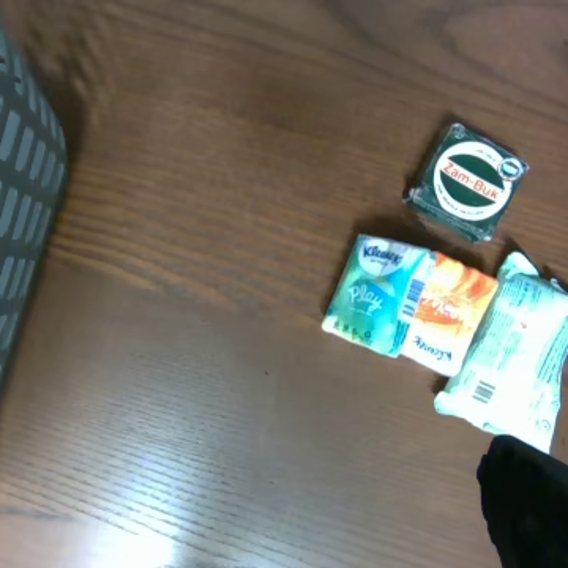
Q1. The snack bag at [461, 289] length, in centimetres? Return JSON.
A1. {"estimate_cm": 7.3}

